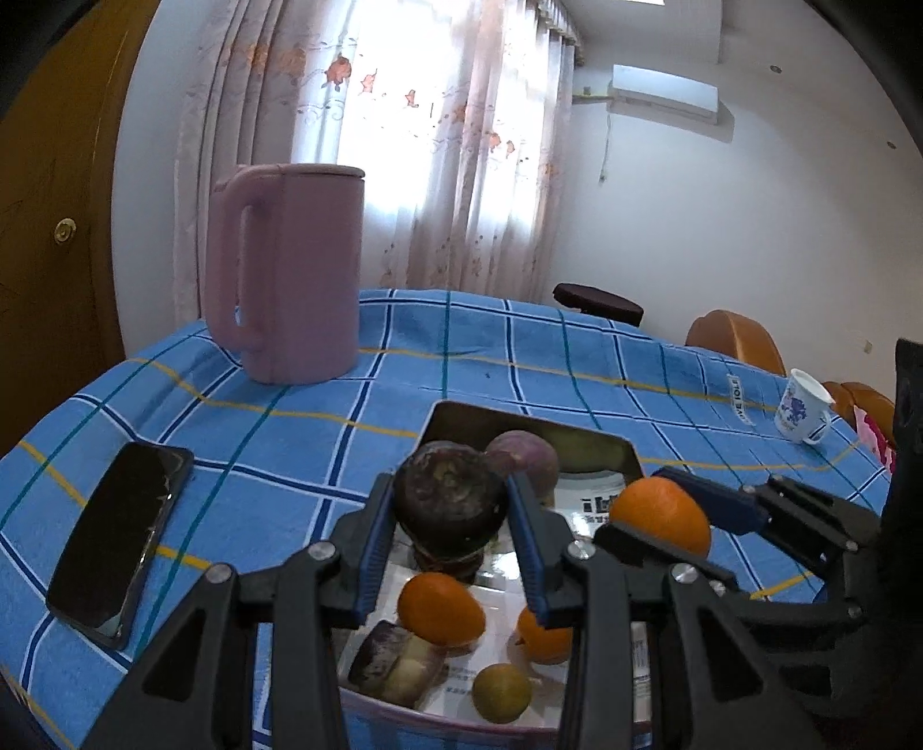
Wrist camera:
Q: Is this statement true or false: the dark wrinkled fruit at (x=450, y=501) is smaller than the tall pink jug at (x=289, y=272) in real life?
A: true
Q: Would someone be mistaken to describe the tall pink jug at (x=289, y=272) as smaller than the dark wrinkled fruit at (x=450, y=501)?
A: yes
Q: If the tall pink jug at (x=289, y=272) and the dark wrinkled fruit at (x=450, y=501) were packed into a tray keeping their left-to-right order from the photo, which end would the tall pink jug at (x=289, y=272) go in, left or right?
A: left
Q: The tall pink jug at (x=289, y=272) would end up on which side, left or right, if the picture were turned through 360°?
A: left
Q: If this photo were turned upside down, which would then appear higher in it: the dark wrinkled fruit at (x=450, y=501) or the tall pink jug at (x=289, y=272)?
A: the dark wrinkled fruit
